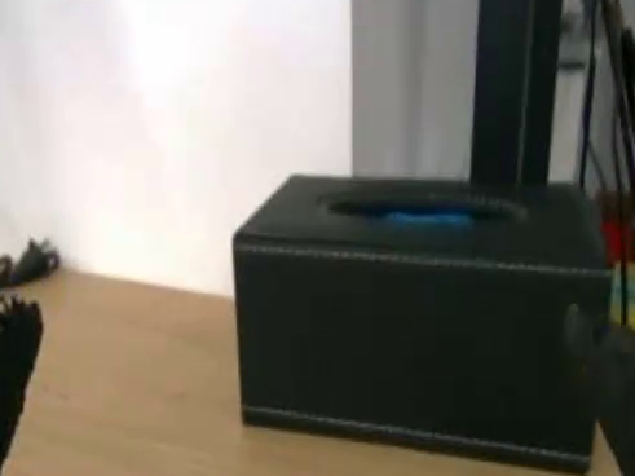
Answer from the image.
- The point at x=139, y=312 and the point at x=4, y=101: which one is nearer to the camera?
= point at x=139, y=312
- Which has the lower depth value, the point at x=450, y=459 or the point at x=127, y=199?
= point at x=450, y=459
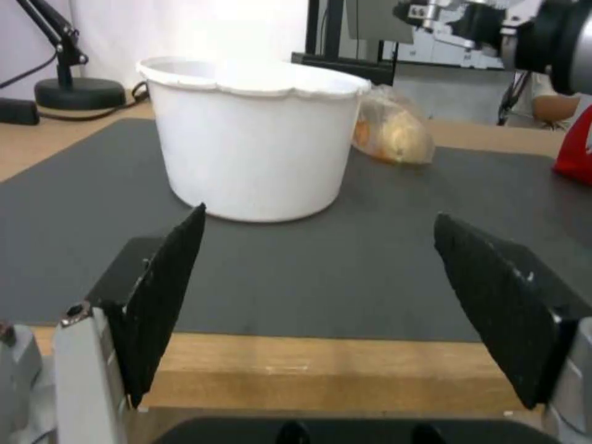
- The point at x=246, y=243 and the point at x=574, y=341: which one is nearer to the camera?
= point at x=574, y=341
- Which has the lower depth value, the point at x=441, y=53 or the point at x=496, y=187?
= point at x=496, y=187
